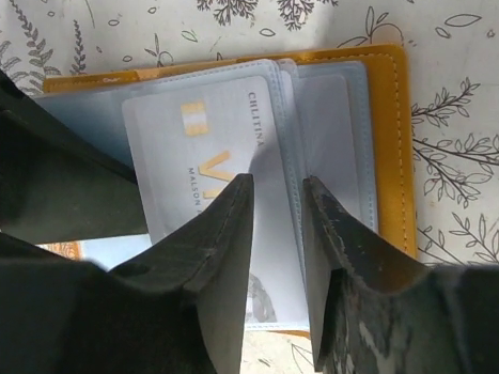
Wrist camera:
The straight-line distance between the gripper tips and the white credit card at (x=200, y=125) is 3.3 cm.
